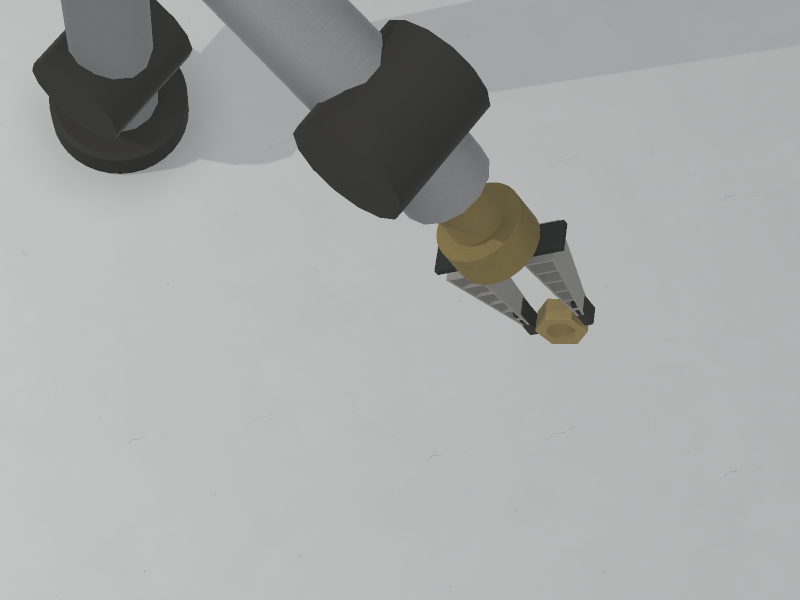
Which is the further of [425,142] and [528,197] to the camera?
[528,197]

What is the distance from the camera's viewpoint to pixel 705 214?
1893 mm

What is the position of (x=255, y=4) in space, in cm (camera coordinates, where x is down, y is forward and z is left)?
(-18.1, 141.4, 8.8)

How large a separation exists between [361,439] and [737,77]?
44.7 cm

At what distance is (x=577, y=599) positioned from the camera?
70.08 inches

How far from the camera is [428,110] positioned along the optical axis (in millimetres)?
1411

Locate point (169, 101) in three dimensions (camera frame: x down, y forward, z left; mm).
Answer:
(-160, 1864, 186)

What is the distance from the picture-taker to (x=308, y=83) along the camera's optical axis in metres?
1.422

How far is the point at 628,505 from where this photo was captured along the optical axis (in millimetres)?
1807

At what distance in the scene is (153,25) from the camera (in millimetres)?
1773

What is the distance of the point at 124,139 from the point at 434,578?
42.8 centimetres

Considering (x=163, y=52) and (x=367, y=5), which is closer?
(x=163, y=52)

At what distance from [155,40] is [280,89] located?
16.6 cm

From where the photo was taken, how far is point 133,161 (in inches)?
73.03

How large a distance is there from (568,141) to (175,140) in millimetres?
323

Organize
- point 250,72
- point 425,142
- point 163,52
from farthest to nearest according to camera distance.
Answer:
point 250,72
point 163,52
point 425,142

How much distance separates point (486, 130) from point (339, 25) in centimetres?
50.4

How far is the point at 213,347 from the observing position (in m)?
1.833

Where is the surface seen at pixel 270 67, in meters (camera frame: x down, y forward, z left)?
(-0.145, 1.439, 0.081)

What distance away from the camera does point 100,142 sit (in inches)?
72.80

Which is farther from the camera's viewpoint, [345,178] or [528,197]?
[528,197]

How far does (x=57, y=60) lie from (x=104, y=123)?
0.061m

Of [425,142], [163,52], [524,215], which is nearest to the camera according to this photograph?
[425,142]
